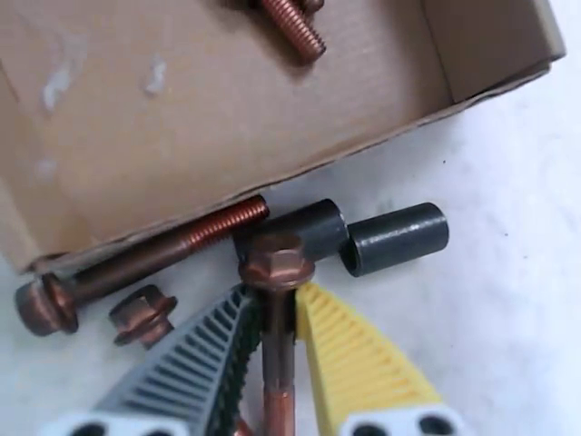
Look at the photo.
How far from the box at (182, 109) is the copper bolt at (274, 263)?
approximately 0.07 m
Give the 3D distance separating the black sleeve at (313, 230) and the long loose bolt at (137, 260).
approximately 0.06 m
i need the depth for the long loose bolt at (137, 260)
approximately 0.14 m
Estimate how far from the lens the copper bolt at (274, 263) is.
approximately 0.11 m
